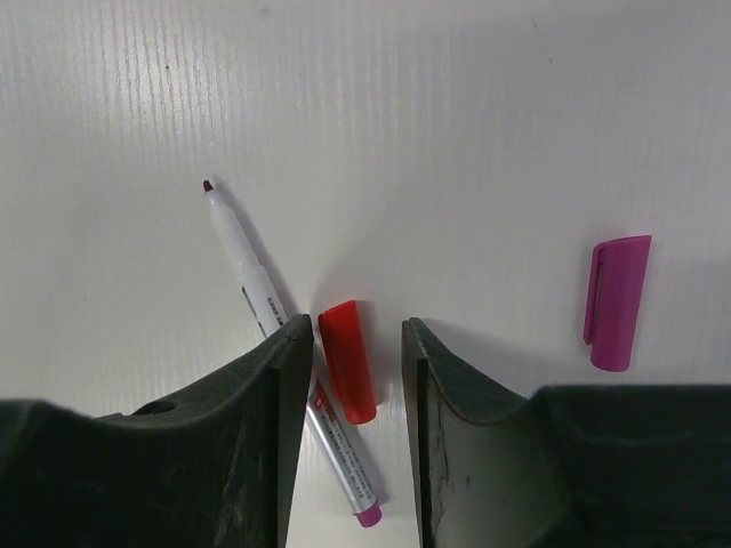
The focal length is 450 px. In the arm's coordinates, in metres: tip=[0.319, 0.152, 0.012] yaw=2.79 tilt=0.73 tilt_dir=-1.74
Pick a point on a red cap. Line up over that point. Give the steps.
Red cap: at (348, 377)
Going straight down, the gripper lands at: (364, 321)
Error right in the picture ≈ -0.004 m
Error up in the picture ≈ -0.018 m
Picture right, in the arm's axes = (cos(yaw), sin(yaw)) = (cos(2.79), sin(2.79)) = (-0.939, 0.344)
Picture up, in the arm's axes = (-sin(yaw), cos(yaw)) = (-0.344, -0.939)
Move = error right × picture right + error up × picture up = -0.004 × (-0.939, 0.344) + (-0.018) × (-0.344, -0.939) = (0.010, 0.016) m
Goal = tip + move = (0.319, 0.152) + (0.010, 0.016) = (0.329, 0.168) m
Distance to move = √(0.010² + 0.016²) = 0.019 m
Lined up already (within 0.02 m)? 0.019 < 0.02, so yes
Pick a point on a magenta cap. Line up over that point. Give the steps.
Magenta cap: at (617, 303)
Going straight down, the gripper lands at: (364, 321)
Error right in the picture ≈ 0.077 m
Error up in the picture ≈ 0.010 m
Picture right, in the arm's axes = (cos(yaw), sin(yaw)) = (cos(2.79), sin(2.79)) = (-0.939, 0.344)
Picture up, in the arm's axes = (-sin(yaw), cos(yaw)) = (-0.344, -0.939)
Move = error right × picture right + error up × picture up = 0.077 × (-0.939, 0.344) + 0.010 × (-0.344, -0.939) = (-0.076, 0.017) m
Goal = tip + move = (0.319, 0.152) + (-0.076, 0.017) = (0.243, 0.169) m
Distance to move = √((-0.076)² + 0.017²) = 0.078 m
Lined up already (within 0.02 m)? 0.078 ≥ 0.02, so no
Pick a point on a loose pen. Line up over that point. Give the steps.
Loose pen: at (257, 291)
Going straight down, the gripper lands at: (364, 321)
Error right in the picture ≈ -0.037 m
Error up in the picture ≈ 0.009 m
Picture right, in the arm's axes = (cos(yaw), sin(yaw)) = (cos(2.79), sin(2.79)) = (-0.939, 0.344)
Picture up, in the arm's axes = (-sin(yaw), cos(yaw)) = (-0.344, -0.939)
Move = error right × picture right + error up × picture up = -0.037 × (-0.939, 0.344) + 0.009 × (-0.344, -0.939) = (0.032, -0.021) m
Goal = tip + move = (0.319, 0.152) + (0.032, -0.021) = (0.351, 0.131) m
Distance to move = √(0.032² + (-0.021)²) = 0.038 m
Lined up already (within 0.02 m)? 0.038 ≥ 0.02, so no
